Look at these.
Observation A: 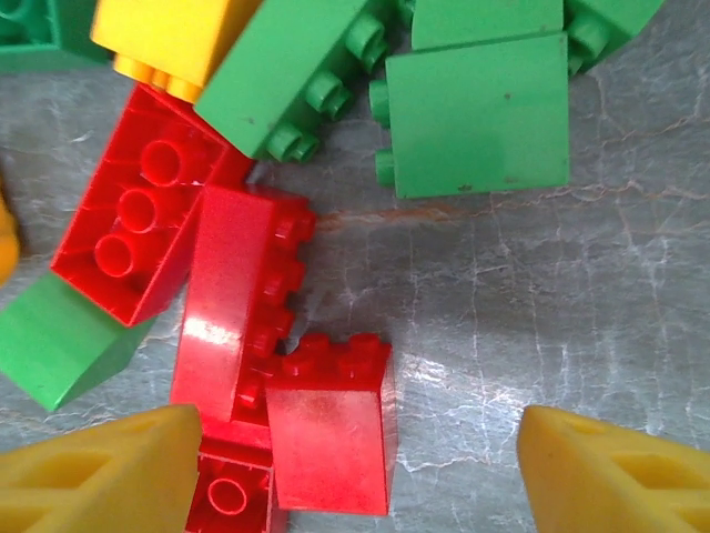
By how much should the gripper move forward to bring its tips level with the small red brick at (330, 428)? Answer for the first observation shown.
1.6 centimetres.
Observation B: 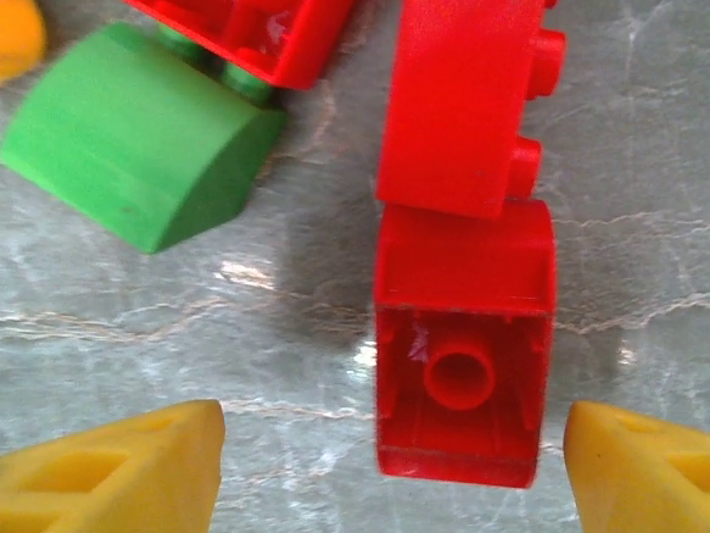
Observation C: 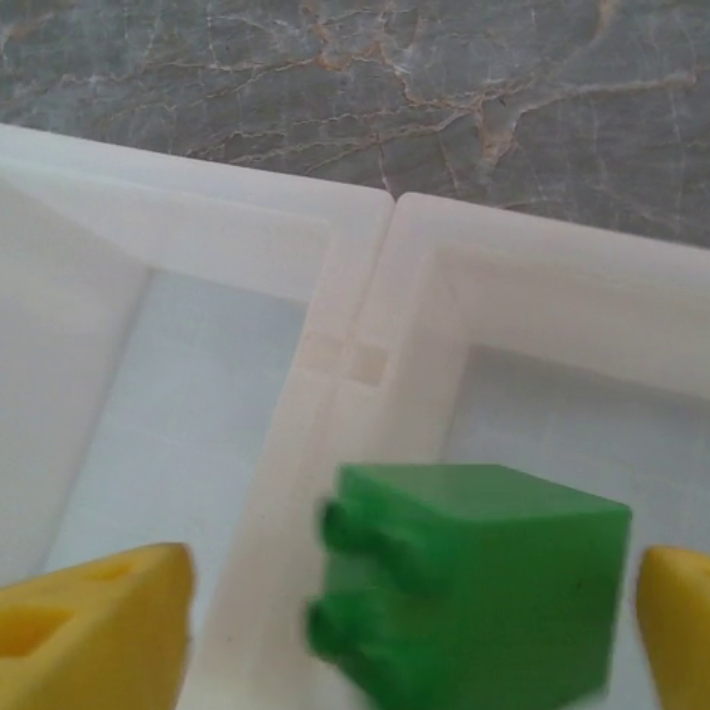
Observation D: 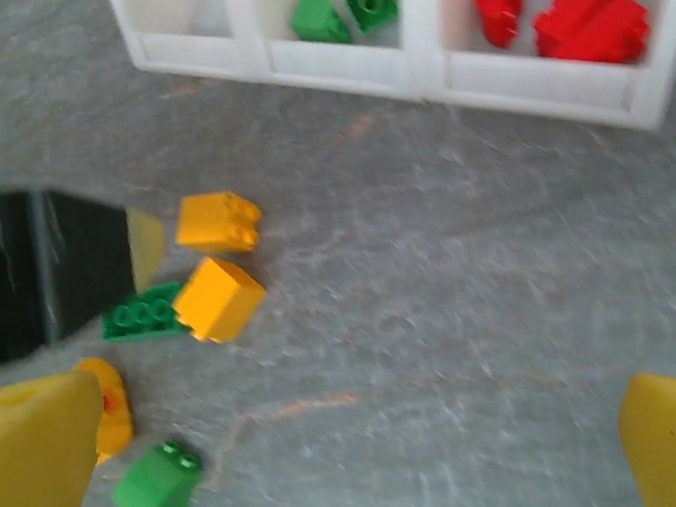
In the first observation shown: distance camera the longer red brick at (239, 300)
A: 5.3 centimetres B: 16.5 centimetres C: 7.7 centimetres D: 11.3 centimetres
D
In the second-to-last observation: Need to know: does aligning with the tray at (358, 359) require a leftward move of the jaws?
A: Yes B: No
A
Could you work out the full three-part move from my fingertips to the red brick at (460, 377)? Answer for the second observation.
Right by 1.3 centimetres; up by 0.9 centimetres; forward by 0.4 centimetres.
